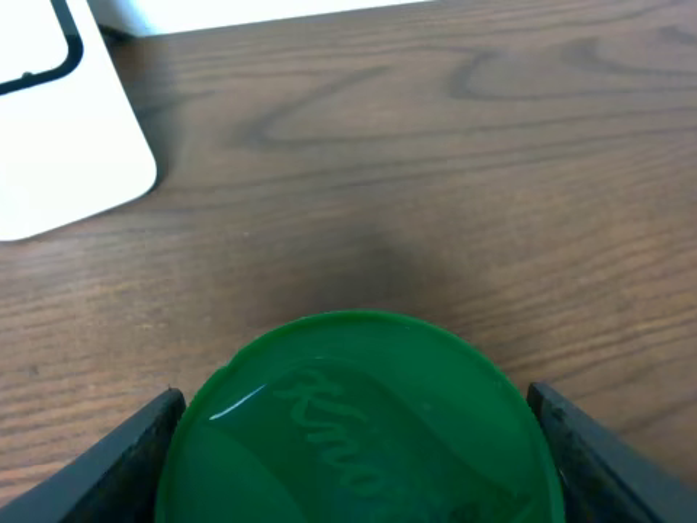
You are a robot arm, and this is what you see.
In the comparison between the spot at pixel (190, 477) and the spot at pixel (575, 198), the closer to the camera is the spot at pixel (190, 477).
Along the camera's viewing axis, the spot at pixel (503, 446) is 8 cm out.
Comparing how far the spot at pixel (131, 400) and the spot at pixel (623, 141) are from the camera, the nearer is the spot at pixel (131, 400).
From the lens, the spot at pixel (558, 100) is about 29 cm away.
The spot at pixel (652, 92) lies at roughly 30 cm from the camera.
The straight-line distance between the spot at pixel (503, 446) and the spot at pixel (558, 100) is 27 cm.
